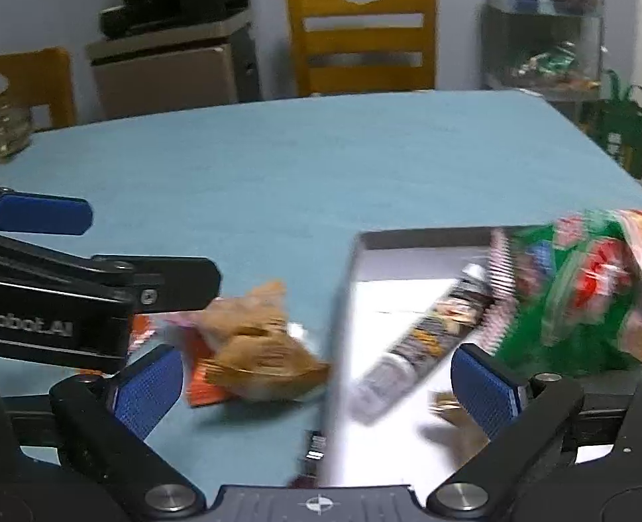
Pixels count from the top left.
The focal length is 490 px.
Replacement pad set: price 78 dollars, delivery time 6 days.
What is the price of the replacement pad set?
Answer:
It costs 78 dollars.
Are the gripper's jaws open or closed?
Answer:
The jaws are open.
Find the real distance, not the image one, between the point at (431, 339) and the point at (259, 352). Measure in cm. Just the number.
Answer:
8.9
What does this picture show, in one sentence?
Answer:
A black robotic gripper with blue pads is held over a blue table with crinkly packets and a shallow tray holding a tube-shaped item and a shiny green bag.
